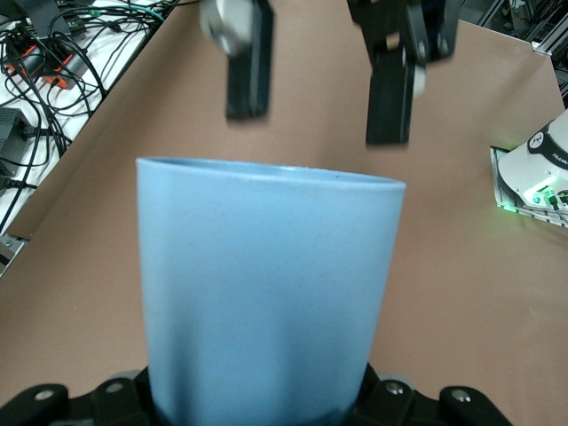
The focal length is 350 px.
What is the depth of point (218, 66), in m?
0.891
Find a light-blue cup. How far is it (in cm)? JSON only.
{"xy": [264, 259], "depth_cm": 8.1}
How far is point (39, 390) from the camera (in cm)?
10.5
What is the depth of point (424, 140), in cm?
89.1
